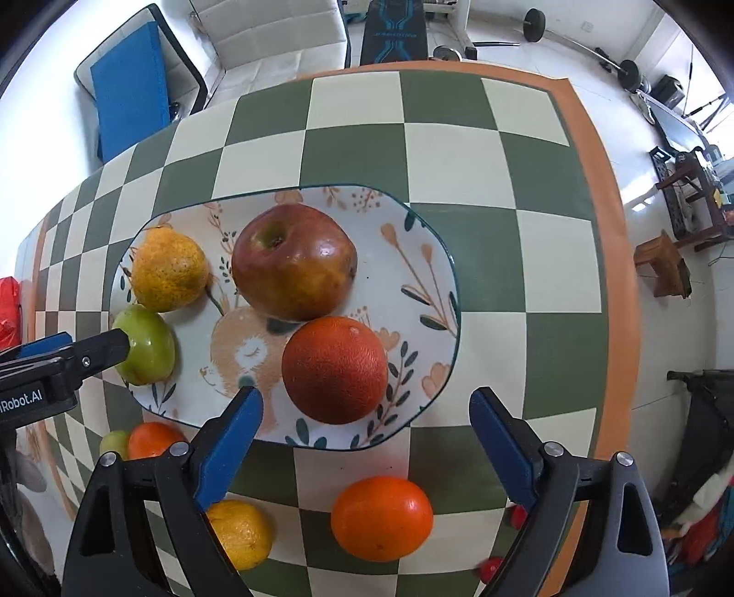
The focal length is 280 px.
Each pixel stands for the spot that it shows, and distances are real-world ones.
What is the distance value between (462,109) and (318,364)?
22.6cm

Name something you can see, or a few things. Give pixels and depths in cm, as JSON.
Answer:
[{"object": "yellow citrus", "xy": [243, 533], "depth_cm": 13.4}, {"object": "yellow pear", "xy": [169, 271], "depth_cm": 14.0}, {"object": "green apple", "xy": [149, 345], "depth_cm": 14.7}, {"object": "red apple", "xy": [294, 262], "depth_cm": 12.1}, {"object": "dark red orange", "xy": [335, 370], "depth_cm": 12.0}, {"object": "flowered plate", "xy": [413, 257], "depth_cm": 16.1}]

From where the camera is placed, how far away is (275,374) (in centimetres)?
17.4

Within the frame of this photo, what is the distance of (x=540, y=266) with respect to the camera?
0.555 feet

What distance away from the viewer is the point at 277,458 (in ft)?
0.585

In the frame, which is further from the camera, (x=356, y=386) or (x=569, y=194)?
(x=569, y=194)

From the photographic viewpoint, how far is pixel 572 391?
0.160 meters

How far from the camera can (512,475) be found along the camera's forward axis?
0.070 metres

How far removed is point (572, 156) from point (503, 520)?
0.310 meters

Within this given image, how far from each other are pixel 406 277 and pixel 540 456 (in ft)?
0.402

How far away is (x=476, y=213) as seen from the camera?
176 mm

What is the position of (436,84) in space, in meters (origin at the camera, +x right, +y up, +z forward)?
(0.064, 0.202, 0.186)

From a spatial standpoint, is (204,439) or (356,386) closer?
(204,439)

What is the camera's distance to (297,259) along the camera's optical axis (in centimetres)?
12.1

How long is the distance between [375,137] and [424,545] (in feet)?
1.051

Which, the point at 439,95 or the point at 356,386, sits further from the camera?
the point at 439,95

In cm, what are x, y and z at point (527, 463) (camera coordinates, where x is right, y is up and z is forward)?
(4.8, -4.4, 6.4)

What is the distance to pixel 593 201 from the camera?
166 mm
